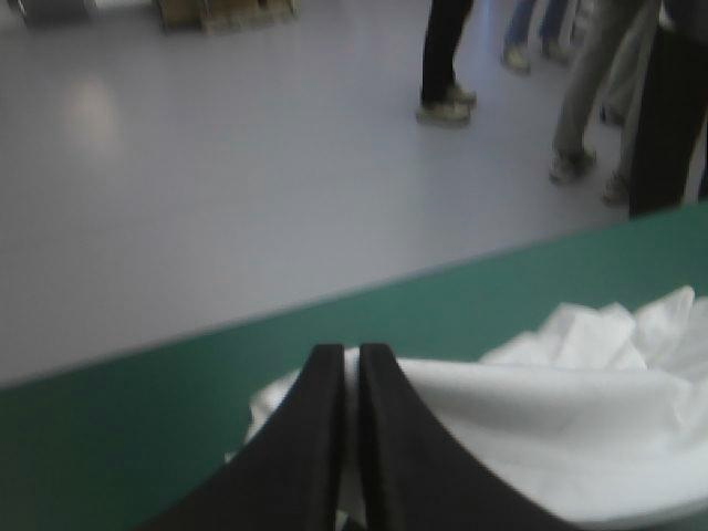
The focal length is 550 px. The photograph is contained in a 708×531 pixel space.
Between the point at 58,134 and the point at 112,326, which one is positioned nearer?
the point at 112,326

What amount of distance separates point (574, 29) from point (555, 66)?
20.81 inches

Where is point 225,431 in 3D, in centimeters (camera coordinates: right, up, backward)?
(-12.6, -19.6, -55.6)

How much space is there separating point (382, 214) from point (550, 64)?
1.920 metres

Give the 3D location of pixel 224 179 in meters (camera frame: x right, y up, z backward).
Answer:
(-0.537, 0.251, -2.344)

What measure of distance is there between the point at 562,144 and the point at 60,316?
1.996 m

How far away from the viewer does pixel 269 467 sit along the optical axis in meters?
0.072

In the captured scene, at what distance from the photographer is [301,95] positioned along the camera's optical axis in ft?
9.988

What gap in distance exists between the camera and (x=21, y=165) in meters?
2.508

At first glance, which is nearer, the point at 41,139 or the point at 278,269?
the point at 278,269

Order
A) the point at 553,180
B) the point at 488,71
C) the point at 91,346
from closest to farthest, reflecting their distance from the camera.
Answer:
the point at 91,346 < the point at 553,180 < the point at 488,71

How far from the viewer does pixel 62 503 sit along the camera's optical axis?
0.506m

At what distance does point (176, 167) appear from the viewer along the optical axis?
2439 millimetres

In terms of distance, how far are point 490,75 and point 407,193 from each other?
4.672 feet

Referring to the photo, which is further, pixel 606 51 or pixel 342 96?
pixel 342 96

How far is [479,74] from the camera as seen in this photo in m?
3.268

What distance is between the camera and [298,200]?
2184mm

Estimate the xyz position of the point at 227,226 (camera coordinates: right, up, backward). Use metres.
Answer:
(-0.460, 0.046, -2.061)

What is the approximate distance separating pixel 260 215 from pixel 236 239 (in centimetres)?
16.7

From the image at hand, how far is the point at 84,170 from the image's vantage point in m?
2.441

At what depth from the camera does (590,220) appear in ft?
6.776

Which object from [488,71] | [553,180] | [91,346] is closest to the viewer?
[91,346]

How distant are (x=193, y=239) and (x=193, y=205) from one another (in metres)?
0.237
